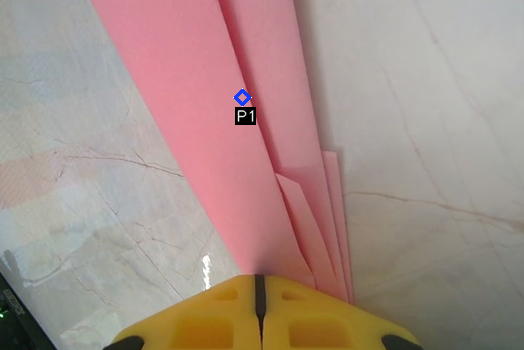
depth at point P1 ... 7.6 cm
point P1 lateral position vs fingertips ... left: 0.4 cm
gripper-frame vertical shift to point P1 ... up: 4.9 cm
